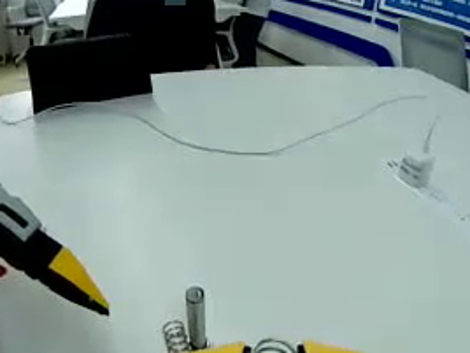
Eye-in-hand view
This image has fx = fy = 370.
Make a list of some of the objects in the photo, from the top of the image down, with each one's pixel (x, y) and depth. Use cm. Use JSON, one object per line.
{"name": "gray mesh chair", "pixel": [434, 48], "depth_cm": 146.7}
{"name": "black laptop", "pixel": [65, 72], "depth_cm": 52.7}
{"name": "white charger plug", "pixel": [416, 169], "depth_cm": 43.8}
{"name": "metal cylinder", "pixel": [195, 297], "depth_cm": 20.2}

